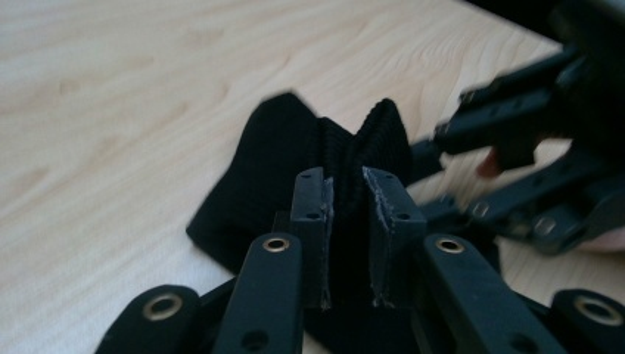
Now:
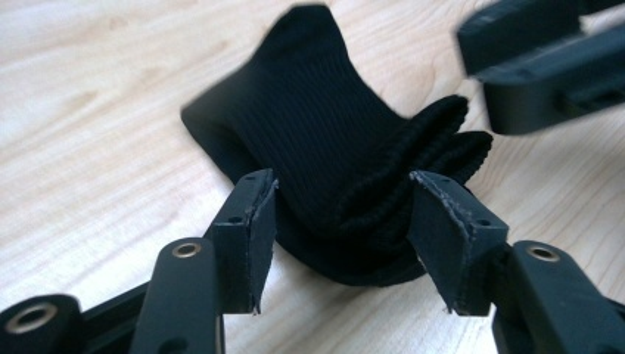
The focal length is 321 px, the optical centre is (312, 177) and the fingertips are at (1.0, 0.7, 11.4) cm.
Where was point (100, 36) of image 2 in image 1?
[49, 101]
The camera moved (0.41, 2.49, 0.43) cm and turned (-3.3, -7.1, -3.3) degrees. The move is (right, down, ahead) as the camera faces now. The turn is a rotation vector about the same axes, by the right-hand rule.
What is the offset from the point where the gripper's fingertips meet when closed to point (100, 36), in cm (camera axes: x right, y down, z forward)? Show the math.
Match in image 1: (49, 101)
Lens distortion: small
Corrected for the turn = (49, 101) rotated by (3.3, 7.1, 3.3) degrees = (111, 76)
Disparity in y = 76 - 36 = 40 px
Pixels from centre = 76 - 177 = -101 px
Depth = (focal length × move down - pixels from centre × move ahead) / disparity = (321 × 2.49 - (-101) × 0.43) / 40 = (799.29 - (-43.43)) / 40 = 842.72 / 40 = 21.1 cm
Right of the camera ≈ -14.1 cm
Down from the camera ≈ -9.4 cm
From the fingertips = (right, down, depth) - fingertips = (-14.1, -9.4, 21.1) - (1.0, 0.7, 11.4) = (-15.1, -10.1, 9.7) cm
Would closing now pinch that exact spot? no
